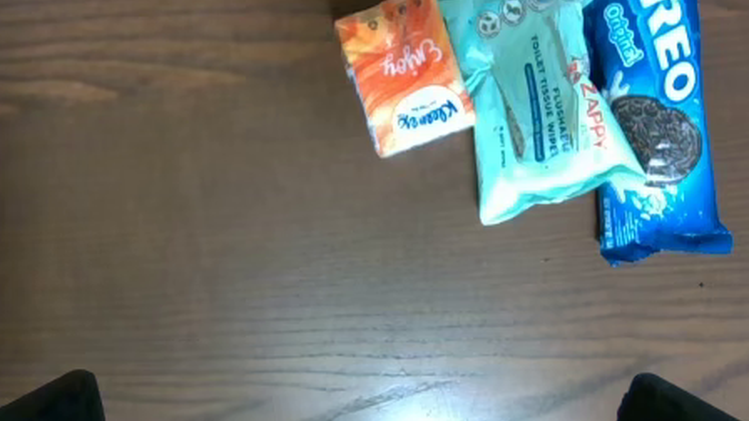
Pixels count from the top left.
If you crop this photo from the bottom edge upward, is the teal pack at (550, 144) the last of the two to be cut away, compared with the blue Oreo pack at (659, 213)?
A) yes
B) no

A) yes

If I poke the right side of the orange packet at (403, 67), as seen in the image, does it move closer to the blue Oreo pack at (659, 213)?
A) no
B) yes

A) no

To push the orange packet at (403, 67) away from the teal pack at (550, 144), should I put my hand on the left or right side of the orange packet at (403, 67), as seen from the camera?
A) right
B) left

A) right

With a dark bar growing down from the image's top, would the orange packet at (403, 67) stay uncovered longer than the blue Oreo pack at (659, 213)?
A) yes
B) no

B) no

